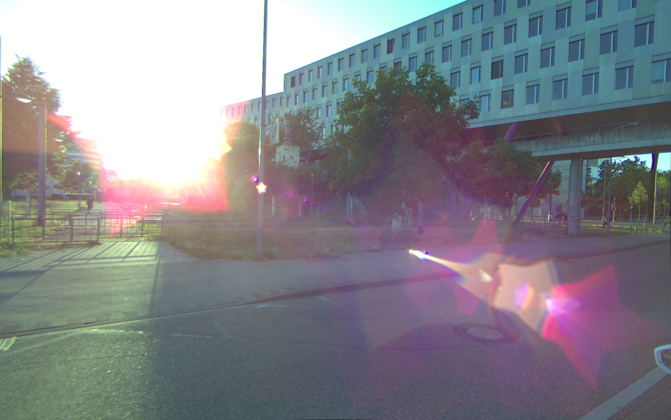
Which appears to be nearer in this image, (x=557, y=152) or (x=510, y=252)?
(x=510, y=252)

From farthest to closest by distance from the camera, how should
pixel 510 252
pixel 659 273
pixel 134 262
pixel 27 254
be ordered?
pixel 510 252, pixel 659 273, pixel 27 254, pixel 134 262

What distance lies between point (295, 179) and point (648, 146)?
2664 centimetres

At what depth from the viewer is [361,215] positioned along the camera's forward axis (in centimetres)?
3638

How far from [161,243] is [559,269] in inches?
457

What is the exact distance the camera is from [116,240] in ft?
37.8

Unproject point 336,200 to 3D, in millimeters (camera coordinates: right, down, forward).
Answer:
(-267, -1378, 42086)

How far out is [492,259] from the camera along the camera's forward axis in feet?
33.1

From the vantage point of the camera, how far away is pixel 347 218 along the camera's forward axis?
93.3 ft

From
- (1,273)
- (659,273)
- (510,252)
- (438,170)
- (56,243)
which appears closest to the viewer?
(1,273)

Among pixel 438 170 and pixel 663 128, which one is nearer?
pixel 438 170

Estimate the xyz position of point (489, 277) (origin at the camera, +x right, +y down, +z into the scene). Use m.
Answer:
(3.56, 1.45, 8.09)

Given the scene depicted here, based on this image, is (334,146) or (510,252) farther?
(334,146)

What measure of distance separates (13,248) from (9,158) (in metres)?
18.5

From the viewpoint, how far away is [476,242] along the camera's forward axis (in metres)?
14.7

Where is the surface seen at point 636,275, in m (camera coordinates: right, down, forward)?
(7.56, 1.53, 8.71)

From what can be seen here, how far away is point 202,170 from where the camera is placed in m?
34.7

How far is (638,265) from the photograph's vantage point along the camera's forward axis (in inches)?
411

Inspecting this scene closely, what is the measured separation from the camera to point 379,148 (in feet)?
50.2

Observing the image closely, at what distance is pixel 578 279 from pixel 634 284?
3.44ft

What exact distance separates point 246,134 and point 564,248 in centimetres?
4814

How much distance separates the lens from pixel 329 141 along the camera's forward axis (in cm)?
3055

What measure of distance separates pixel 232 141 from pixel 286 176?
28.7m
